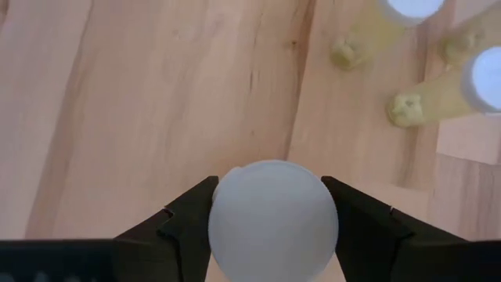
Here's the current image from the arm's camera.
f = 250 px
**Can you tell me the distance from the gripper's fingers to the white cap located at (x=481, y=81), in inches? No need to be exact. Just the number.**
4

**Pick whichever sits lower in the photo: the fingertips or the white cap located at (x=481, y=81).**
the fingertips

